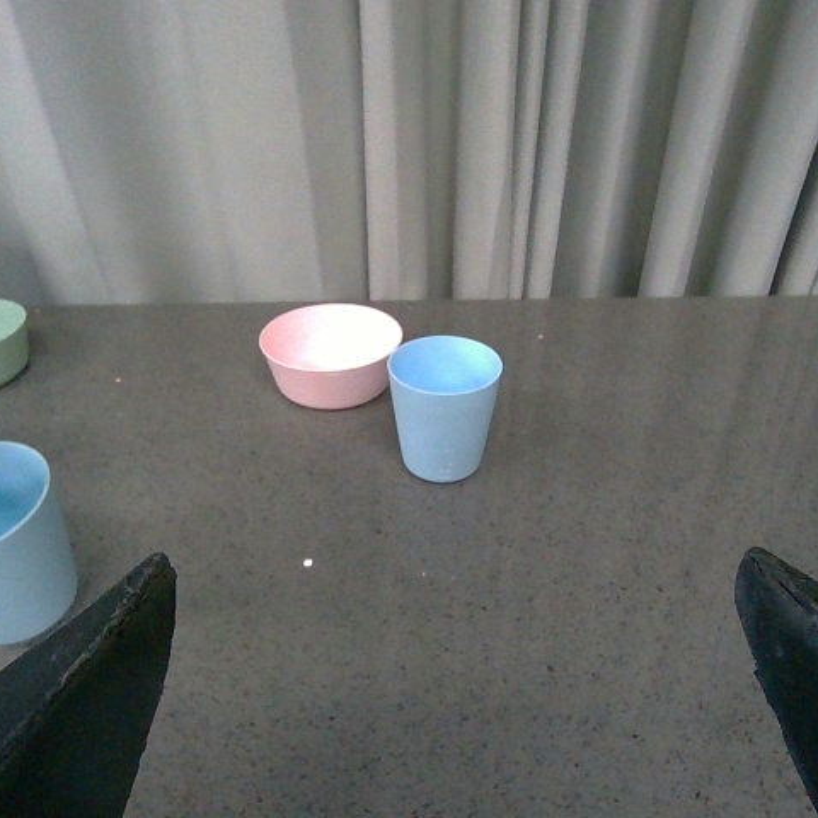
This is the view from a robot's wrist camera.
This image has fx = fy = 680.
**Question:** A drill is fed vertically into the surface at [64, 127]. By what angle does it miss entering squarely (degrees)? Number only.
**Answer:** 88

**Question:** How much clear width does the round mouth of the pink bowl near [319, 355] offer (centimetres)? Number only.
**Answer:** 12.1

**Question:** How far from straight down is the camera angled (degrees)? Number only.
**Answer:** 57

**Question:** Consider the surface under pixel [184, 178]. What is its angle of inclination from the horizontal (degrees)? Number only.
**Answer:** 86

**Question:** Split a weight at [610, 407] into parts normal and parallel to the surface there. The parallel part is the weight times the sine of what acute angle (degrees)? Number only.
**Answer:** 0

